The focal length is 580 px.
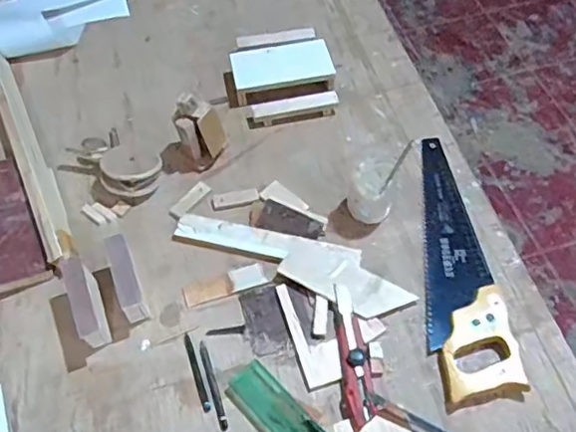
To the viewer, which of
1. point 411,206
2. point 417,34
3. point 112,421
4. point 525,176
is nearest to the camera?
point 112,421

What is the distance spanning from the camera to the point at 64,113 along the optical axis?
3.177ft

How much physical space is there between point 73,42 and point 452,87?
4.020 ft

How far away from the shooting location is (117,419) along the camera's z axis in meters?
0.687

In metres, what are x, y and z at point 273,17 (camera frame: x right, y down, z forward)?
(-0.028, -0.385, 1.123)

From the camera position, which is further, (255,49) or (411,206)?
(255,49)

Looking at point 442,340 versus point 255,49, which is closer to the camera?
point 442,340

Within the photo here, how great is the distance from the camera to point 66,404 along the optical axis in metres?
0.699

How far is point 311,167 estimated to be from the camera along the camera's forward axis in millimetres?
913

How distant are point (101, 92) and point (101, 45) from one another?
0.131 metres

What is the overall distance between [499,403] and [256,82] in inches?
24.27

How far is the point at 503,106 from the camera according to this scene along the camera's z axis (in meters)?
1.811

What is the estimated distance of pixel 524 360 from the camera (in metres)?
0.715

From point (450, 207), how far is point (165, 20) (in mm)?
650

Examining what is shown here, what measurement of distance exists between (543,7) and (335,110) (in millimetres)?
1526

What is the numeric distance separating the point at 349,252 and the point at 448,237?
5.67 inches

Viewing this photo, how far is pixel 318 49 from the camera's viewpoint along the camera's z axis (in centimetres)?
101.8

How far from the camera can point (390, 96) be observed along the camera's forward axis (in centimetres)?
98.4

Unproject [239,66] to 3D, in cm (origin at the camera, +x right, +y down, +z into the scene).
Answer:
(-8.3, -25.6, 99.1)

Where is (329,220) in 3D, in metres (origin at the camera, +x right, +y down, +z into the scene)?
(0.059, 0.006, 0.826)

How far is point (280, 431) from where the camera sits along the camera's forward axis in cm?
66.5

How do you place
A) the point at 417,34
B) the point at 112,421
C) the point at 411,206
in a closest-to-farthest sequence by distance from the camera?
the point at 112,421 < the point at 411,206 < the point at 417,34
